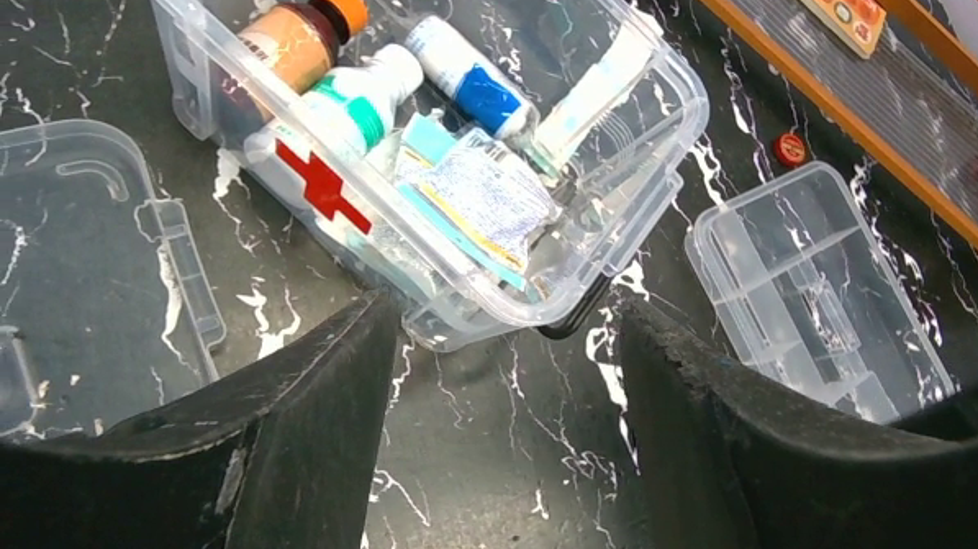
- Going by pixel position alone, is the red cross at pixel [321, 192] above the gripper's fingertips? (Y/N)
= Y
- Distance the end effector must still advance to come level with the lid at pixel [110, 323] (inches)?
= 2.9
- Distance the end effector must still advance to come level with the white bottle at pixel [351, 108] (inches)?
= 6.8
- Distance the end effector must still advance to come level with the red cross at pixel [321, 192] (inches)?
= 4.8
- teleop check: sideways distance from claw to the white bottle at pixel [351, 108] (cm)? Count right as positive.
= -8.1
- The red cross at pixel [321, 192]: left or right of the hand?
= left
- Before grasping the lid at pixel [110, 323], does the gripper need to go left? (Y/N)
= Y
